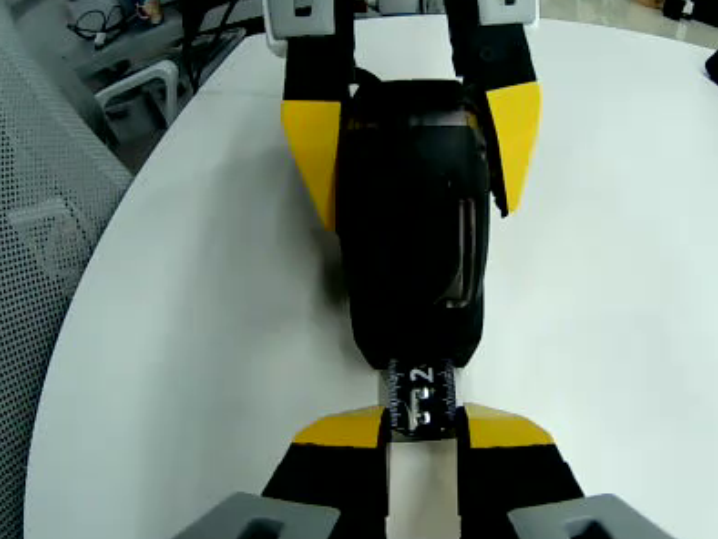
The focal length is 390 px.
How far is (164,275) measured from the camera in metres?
0.187

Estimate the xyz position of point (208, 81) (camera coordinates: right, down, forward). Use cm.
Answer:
(-15.7, -18.2, 33.6)

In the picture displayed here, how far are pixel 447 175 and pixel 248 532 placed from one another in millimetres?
90

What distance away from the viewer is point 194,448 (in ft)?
0.434

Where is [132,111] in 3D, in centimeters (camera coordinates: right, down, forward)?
(-84.2, -53.1, 114.4)

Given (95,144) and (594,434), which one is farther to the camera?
(95,144)

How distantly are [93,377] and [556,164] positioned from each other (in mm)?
277

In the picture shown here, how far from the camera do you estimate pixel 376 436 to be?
88 millimetres

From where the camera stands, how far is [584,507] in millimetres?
51

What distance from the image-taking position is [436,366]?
12.5 centimetres

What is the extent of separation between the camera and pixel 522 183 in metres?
0.125

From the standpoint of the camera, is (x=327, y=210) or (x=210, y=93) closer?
(x=327, y=210)

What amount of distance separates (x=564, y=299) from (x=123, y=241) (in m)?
0.243

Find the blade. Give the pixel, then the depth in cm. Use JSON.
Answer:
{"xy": [416, 405], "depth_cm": 12.3}

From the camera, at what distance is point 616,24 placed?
7.034ft

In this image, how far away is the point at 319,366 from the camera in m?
0.148

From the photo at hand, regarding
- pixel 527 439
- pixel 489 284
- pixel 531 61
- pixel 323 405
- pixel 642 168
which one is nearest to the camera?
pixel 527 439

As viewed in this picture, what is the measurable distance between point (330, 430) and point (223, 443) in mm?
68
